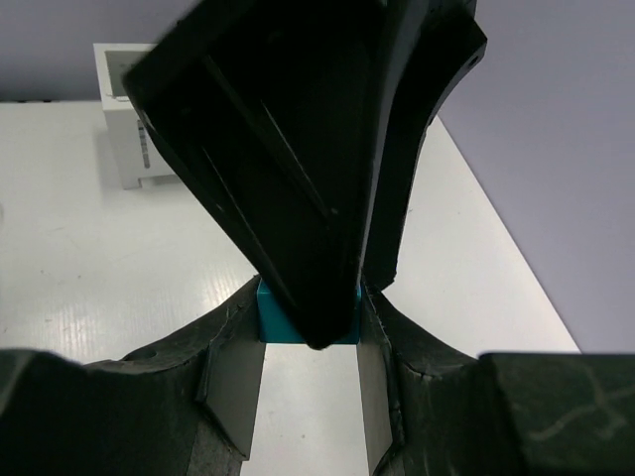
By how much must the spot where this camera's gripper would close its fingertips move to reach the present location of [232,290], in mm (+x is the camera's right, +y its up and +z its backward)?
(-104, -46, -311)

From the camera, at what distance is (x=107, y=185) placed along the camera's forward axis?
0.487 m

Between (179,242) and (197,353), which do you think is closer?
(197,353)

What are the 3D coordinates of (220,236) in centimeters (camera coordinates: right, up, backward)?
(-13.2, -0.1, -49.2)

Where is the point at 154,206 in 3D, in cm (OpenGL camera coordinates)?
(-21.5, 3.7, -48.9)

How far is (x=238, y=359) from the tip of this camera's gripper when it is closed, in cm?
5.7

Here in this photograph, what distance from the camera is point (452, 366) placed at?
0.067 m

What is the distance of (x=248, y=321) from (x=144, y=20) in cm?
56.7

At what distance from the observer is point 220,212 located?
10.2 cm

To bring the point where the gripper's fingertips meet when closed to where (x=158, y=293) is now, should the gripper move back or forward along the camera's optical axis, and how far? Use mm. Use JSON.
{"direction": "forward", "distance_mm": 287}

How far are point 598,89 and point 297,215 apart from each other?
54.1cm

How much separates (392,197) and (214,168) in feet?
0.294

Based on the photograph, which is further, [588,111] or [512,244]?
[512,244]

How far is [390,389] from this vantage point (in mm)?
63

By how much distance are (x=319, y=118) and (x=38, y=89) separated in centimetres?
63.9

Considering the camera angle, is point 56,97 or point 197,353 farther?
point 56,97

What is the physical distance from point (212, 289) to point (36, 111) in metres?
0.350

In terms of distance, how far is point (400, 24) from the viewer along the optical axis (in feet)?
0.282

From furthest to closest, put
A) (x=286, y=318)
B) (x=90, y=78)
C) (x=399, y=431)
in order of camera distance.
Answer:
(x=90, y=78) > (x=286, y=318) > (x=399, y=431)

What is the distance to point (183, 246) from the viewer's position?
47.2 centimetres

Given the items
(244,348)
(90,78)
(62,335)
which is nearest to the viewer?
(244,348)

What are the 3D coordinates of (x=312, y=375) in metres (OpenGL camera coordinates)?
(-0.015, -0.155, -0.433)

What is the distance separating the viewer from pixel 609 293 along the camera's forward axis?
502 millimetres

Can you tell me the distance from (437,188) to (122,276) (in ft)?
1.565

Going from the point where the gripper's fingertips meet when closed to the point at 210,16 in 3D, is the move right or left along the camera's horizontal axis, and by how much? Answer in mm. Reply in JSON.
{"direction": "left", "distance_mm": 21}

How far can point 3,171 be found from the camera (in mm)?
461

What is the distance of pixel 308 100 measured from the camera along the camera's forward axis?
3.81 inches
